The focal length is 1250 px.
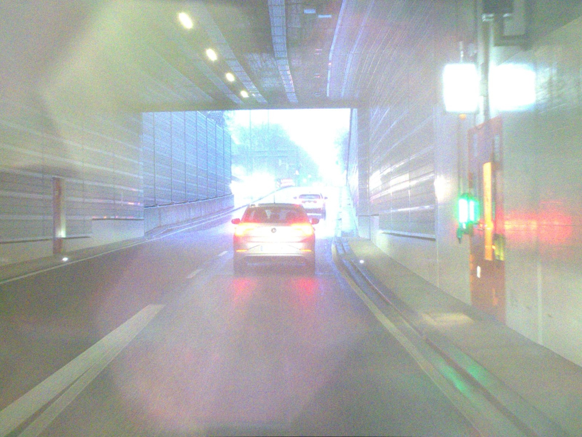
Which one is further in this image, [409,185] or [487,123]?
[409,185]

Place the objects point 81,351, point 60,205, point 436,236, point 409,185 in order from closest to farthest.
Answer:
1. point 81,351
2. point 436,236
3. point 409,185
4. point 60,205

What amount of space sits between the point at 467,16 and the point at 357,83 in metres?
21.7

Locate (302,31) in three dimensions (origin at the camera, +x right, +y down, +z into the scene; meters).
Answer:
(0.26, -4.04, 27.05)

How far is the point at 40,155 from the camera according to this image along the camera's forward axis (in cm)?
2927

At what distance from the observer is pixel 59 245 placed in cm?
3124

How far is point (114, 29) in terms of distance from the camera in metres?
25.7

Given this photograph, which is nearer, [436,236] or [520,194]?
[520,194]

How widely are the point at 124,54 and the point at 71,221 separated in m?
5.45

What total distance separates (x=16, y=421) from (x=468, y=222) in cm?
1061

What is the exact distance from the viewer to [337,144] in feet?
81.1

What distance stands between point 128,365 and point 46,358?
101cm

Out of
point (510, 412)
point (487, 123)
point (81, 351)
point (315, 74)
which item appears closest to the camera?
point (510, 412)

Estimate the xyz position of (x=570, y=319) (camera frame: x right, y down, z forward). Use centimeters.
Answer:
(259, 93, 1154)

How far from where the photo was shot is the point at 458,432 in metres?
8.04

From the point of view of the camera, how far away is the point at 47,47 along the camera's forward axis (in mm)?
28264

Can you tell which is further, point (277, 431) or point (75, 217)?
point (75, 217)

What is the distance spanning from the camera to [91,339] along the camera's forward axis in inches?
525

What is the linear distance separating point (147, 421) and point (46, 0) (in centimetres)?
1465

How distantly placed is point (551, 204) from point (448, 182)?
8423mm

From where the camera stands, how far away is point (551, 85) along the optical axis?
1195 centimetres

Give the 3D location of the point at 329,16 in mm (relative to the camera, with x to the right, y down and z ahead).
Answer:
(724, -3785, 23501)

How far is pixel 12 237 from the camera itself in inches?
1050
